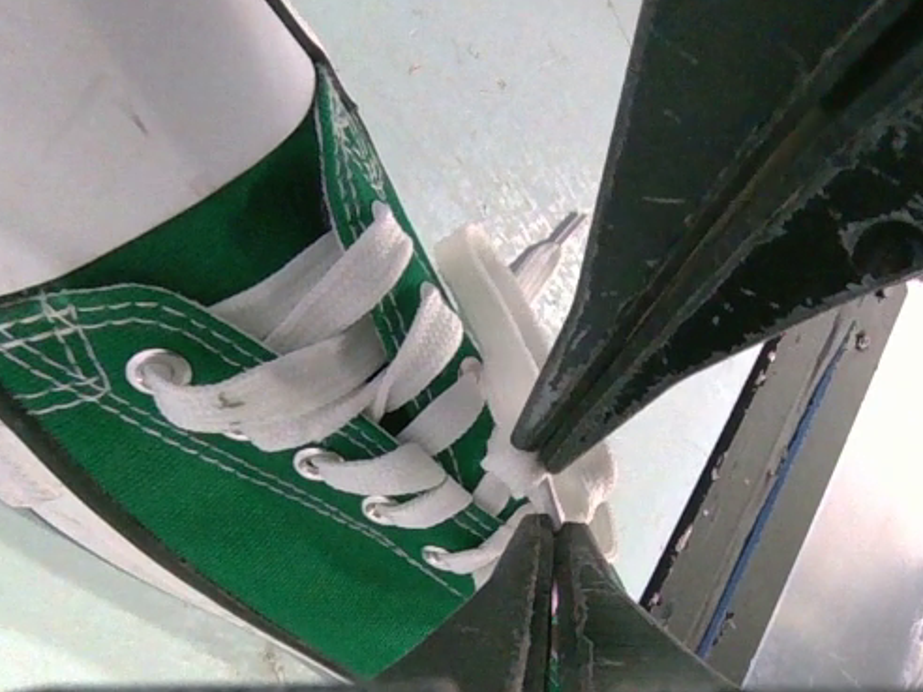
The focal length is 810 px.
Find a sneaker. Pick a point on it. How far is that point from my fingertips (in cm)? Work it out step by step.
Where the fingertips would meet: at (554, 535), depth ≈ 14.9 cm
Sneaker: at (151, 306), depth ≈ 12.4 cm
Forward = object depth − fingertip depth = 12.4 − 14.9 = -2.5 cm
Right of the fingertips ≈ -6.2 cm
Down from the fingertips ≈ -3.8 cm
Total distance = √(forward² + right² + down²) = √((-2.5)² + (-6.2)² + (-3.8)²) = 7.7 cm
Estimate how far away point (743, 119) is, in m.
0.084
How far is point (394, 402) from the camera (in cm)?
15.1
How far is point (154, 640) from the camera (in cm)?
18.0
